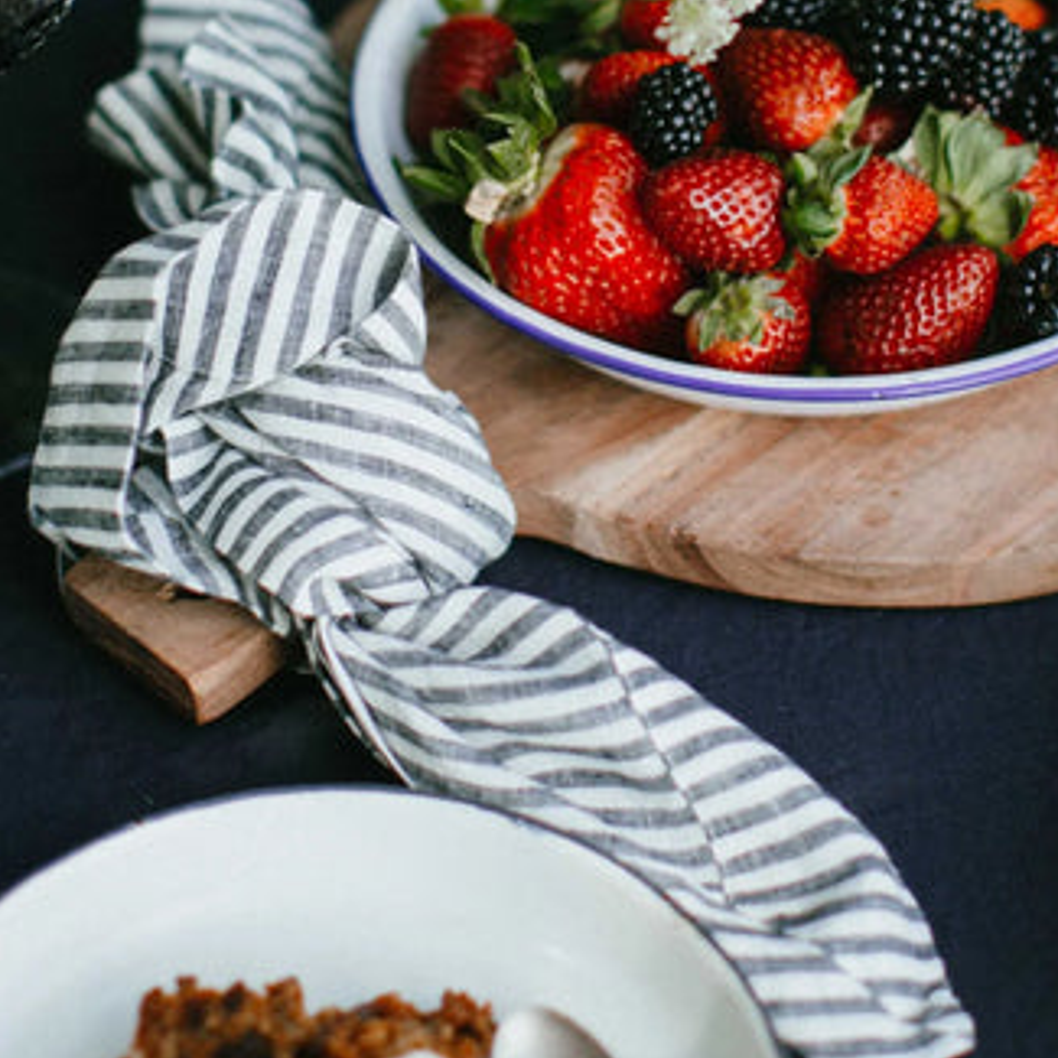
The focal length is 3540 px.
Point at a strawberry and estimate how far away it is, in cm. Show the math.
Location: (581, 239)
Opposite edges: (532, 167), (655, 343)
Apparent size = sqrt((655 - 532)^2 + (343 - 167)^2) = 215 px
True size: about 5.4 cm
Depth = focal length * true size / apparent size = 3540 * 5.4 / 215 = 88.9 cm
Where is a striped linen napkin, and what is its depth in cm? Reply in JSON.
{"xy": [402, 522], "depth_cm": 85.2}
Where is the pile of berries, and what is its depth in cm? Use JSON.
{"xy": [828, 138], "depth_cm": 89.6}
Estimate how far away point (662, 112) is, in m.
0.89
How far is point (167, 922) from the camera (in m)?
0.78
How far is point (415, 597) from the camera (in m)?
0.85
